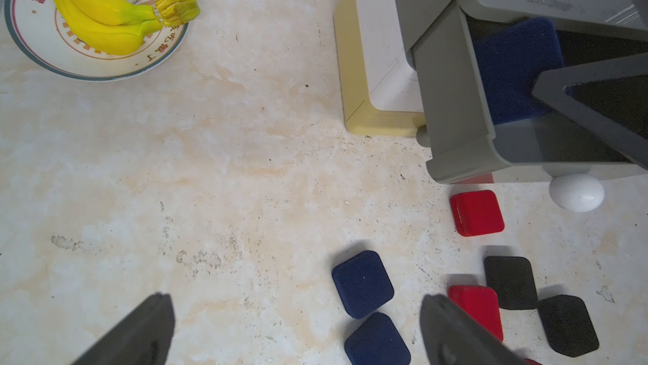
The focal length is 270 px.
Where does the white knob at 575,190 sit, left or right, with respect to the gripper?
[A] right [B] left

[A]

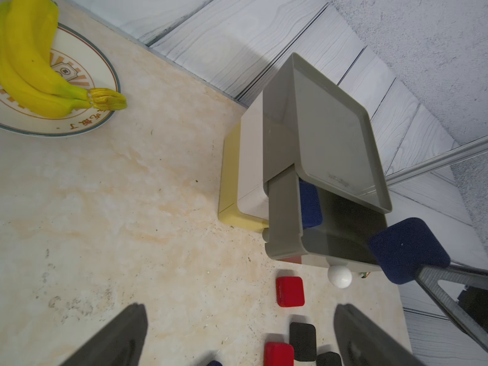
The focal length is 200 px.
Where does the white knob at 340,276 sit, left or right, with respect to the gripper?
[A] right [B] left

[A]

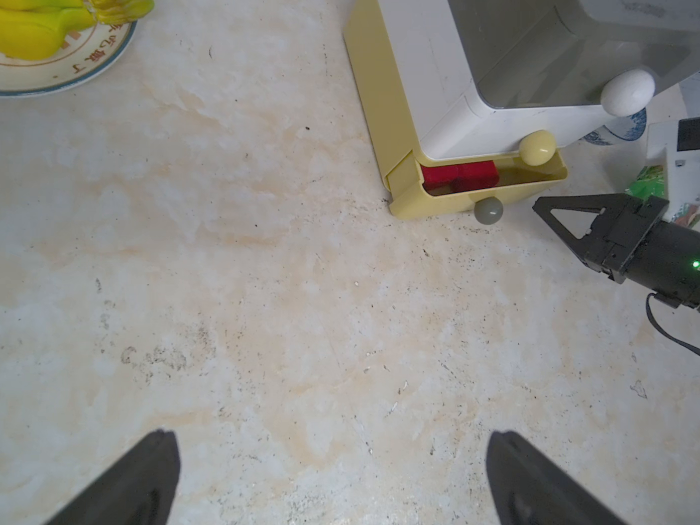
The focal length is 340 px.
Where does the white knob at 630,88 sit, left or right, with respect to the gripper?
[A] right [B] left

[A]

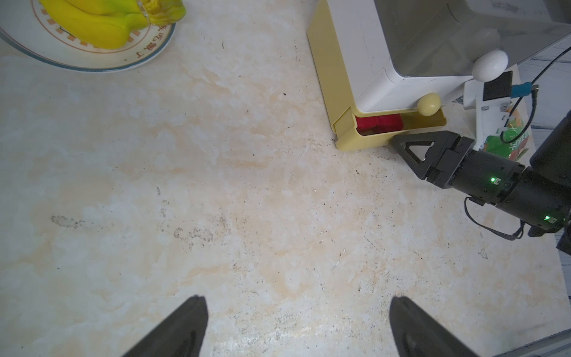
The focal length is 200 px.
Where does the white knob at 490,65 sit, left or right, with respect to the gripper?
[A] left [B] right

[B]

